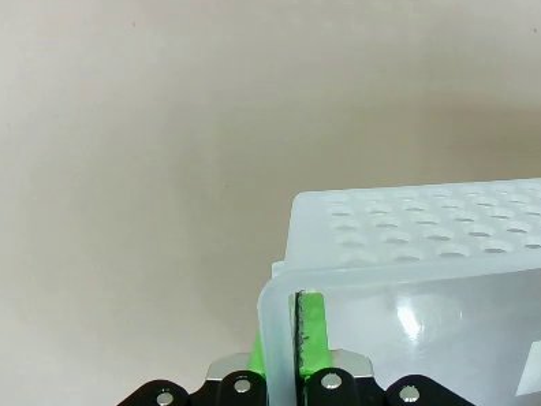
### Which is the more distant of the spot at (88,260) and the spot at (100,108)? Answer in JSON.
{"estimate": "spot at (88,260)"}

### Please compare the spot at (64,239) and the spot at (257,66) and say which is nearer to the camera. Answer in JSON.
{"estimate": "spot at (257,66)"}

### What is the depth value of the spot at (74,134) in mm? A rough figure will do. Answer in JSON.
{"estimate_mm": 253}

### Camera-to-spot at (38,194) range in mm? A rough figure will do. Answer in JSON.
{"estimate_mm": 274}

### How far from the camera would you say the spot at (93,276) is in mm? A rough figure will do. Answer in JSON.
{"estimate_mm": 286}

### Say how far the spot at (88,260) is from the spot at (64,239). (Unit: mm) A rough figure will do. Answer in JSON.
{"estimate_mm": 19}

